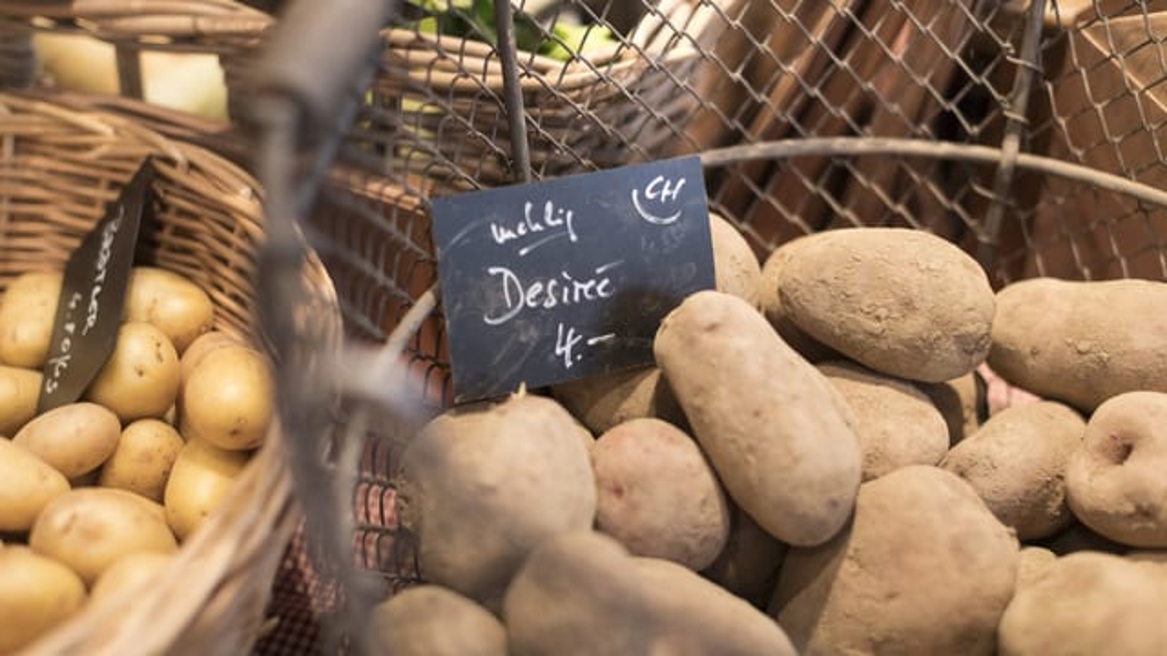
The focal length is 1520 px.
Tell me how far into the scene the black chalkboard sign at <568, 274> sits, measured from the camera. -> That's 67 centimeters.
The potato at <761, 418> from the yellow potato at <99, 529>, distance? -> approx 27 centimeters
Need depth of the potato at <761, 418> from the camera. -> Close to 61 centimeters.
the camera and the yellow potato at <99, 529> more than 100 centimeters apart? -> No
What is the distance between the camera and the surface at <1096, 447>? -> It's roughly 66 centimeters from the lens.
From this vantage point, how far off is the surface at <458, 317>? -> It's 65 centimeters away.
